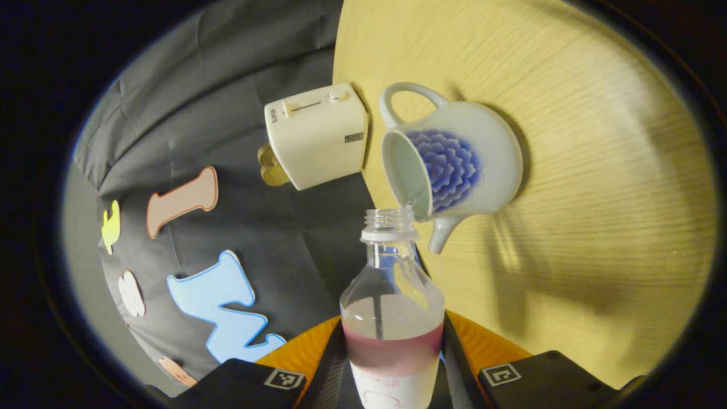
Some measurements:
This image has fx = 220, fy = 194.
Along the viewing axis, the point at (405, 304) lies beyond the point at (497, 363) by 38 mm.
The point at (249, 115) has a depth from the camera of 559 mm.
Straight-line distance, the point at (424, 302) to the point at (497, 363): 53 mm.
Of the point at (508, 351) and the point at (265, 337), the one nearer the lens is the point at (508, 351).
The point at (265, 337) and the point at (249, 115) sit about 698 mm from each other.
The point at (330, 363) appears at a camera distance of 77 mm.
